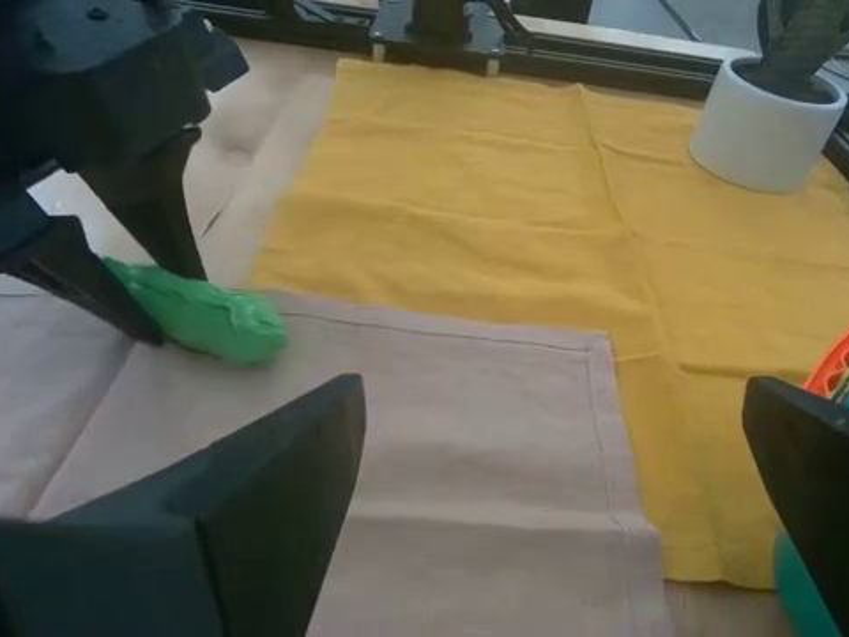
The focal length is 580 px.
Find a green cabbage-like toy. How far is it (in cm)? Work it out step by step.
Position in the image: (221, 321)
Endpoints: (183, 345), (200, 282)
Apparent span = √((200 - 183)² + (345 - 282)²) = 65 px
Actual span ≈ 2.9 cm
Distance from the camera = focal length · actual span / apparent span = 580 · 2.9 / 65 = 25.9 cm
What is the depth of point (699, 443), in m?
0.265
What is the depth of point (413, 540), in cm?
21.3
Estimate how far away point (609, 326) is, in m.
0.315
